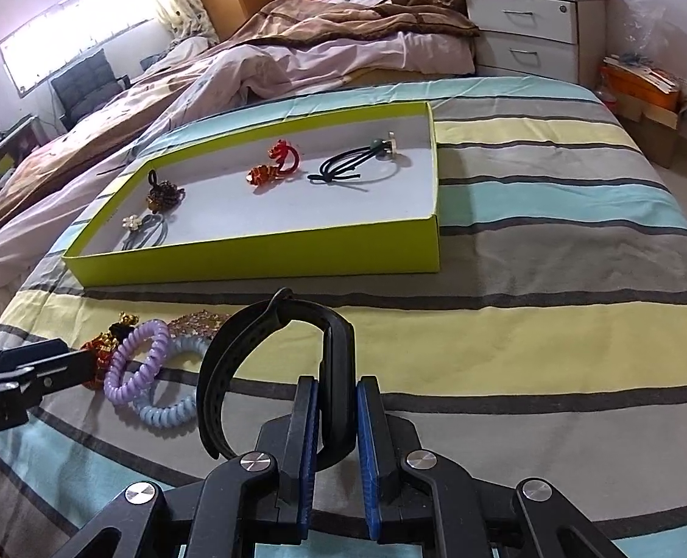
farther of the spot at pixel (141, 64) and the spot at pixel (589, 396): the spot at pixel (141, 64)
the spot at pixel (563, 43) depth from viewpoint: 0.824m
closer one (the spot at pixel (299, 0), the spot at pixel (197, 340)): the spot at pixel (197, 340)
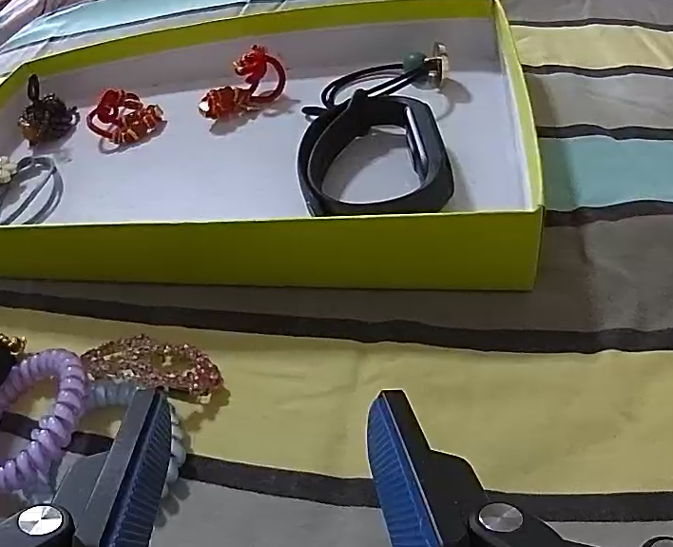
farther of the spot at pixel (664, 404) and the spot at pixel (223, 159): the spot at pixel (223, 159)
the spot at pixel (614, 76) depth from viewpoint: 0.247m
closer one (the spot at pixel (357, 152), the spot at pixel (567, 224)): the spot at pixel (567, 224)
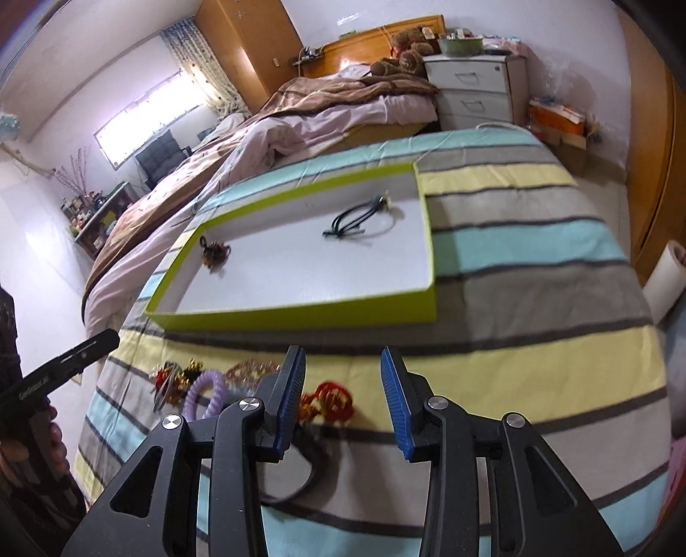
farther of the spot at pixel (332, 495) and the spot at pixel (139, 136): the spot at pixel (139, 136)
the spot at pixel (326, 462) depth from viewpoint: 0.120m
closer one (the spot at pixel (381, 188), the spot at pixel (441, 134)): the spot at pixel (381, 188)
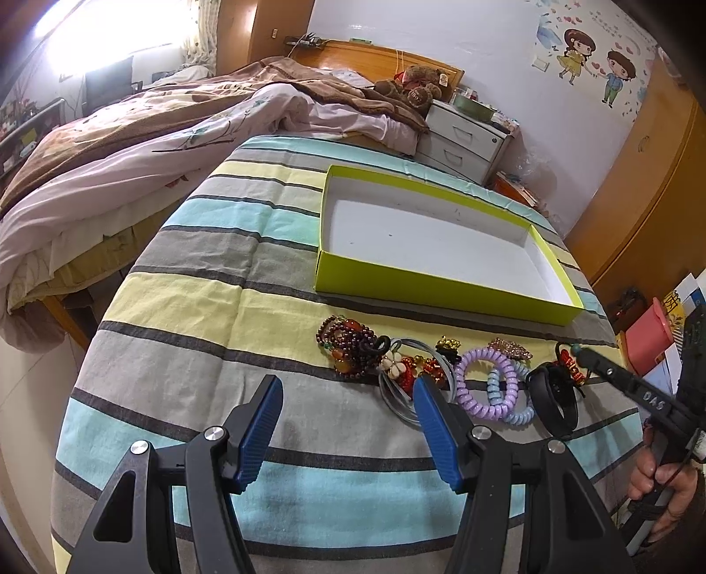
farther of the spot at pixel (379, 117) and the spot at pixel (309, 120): the spot at pixel (379, 117)
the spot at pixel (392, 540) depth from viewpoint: 0.099m
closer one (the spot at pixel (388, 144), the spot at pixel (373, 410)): the spot at pixel (373, 410)
